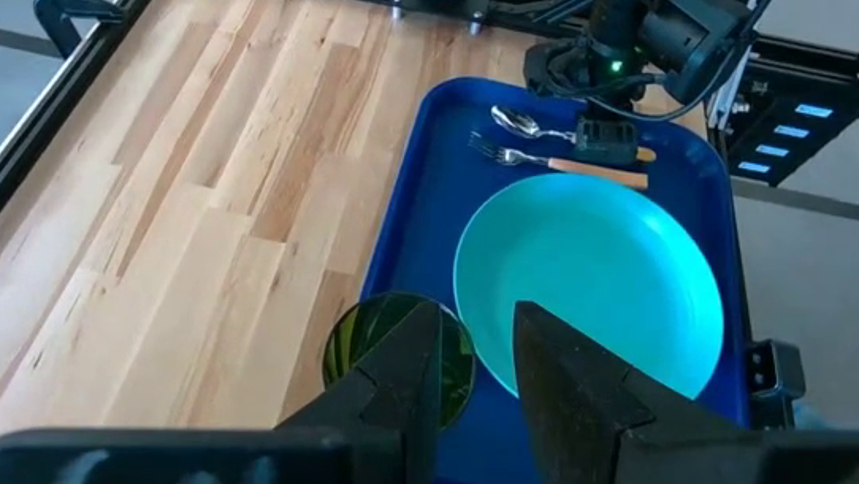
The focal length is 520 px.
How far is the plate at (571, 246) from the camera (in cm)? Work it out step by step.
Actual size ≈ 25.1 cm
Edge pixels: (453, 282), (716, 287)
Apparent size = √((716 − 453)² + (287 − 282)²) = 263 px
Depth = focal length × actual size ÷ apparent size = 520 × 25.1 ÷ 263 = 49.6 cm
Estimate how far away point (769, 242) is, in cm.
171.8
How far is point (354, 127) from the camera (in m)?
0.59
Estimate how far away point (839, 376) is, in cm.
150.6
